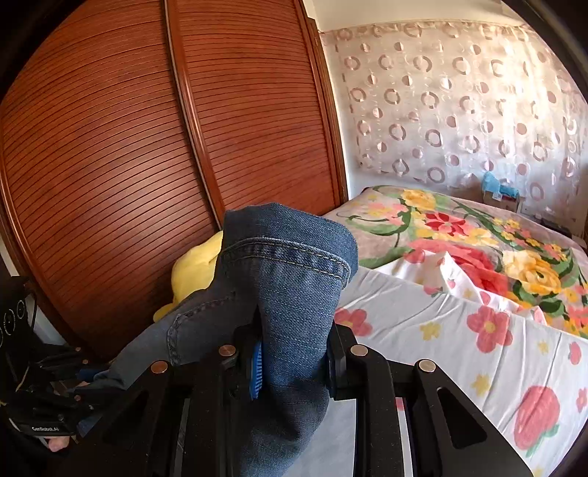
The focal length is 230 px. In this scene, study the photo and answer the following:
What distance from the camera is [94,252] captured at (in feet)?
1.50

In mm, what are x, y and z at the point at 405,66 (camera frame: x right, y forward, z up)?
(794, 1121, 1318)

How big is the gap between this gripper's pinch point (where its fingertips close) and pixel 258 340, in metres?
0.05

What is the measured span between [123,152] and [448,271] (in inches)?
35.71

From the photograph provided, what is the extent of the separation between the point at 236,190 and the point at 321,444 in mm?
737

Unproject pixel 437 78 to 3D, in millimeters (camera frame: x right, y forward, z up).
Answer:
(999, 1048, 1205)

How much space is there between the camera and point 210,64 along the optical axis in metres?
0.52

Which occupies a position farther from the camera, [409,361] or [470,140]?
[470,140]

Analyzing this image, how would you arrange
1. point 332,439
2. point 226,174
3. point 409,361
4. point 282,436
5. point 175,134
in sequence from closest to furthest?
point 282,436 → point 332,439 → point 409,361 → point 175,134 → point 226,174

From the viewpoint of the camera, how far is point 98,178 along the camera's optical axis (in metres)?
0.42

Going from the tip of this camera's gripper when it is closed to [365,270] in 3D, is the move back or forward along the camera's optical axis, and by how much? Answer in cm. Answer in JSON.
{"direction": "forward", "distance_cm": 15.0}

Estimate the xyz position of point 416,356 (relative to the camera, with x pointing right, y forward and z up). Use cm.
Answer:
(10.6, 16.8, -9.0)

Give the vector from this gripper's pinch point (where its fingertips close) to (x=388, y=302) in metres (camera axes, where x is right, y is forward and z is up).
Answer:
(0.099, 0.099, -0.017)

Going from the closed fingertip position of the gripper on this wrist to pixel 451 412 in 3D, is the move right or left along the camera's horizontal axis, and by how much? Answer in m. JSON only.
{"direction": "right", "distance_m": 0.045}

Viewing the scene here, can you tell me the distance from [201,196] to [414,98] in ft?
5.22

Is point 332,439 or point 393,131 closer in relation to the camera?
point 332,439

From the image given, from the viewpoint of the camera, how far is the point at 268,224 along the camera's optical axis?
0.296ft

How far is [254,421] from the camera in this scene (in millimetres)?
82

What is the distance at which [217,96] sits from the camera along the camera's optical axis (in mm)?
585

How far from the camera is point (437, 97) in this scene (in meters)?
1.14

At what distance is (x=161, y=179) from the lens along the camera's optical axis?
0.57 metres

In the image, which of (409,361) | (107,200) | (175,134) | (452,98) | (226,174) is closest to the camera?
(409,361)

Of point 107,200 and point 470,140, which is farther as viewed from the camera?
point 470,140

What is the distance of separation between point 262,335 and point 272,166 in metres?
0.83

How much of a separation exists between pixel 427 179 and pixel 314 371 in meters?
1.91

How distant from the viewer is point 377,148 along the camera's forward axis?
5.534 ft

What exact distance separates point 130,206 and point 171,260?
0.695 ft
